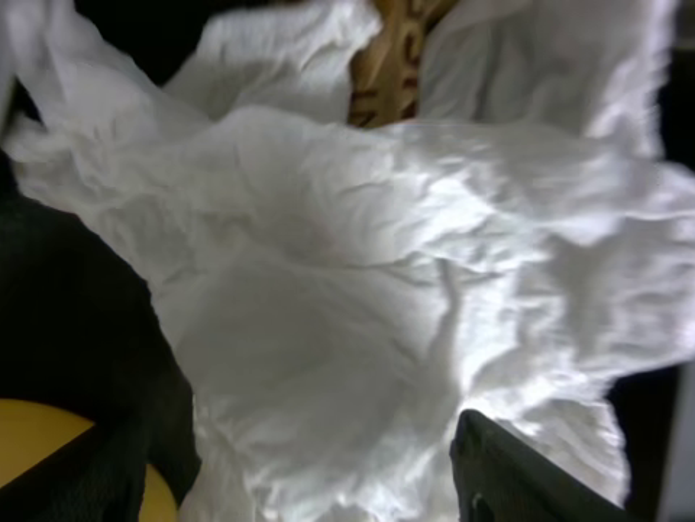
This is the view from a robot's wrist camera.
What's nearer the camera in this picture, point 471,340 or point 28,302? Point 471,340.
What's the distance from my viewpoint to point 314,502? 92 mm.
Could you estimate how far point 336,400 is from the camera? 89 mm.
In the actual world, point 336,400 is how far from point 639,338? 52 mm.
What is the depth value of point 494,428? 85 mm.
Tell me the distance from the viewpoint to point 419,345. 87 mm.
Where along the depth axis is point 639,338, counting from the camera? 81 mm.
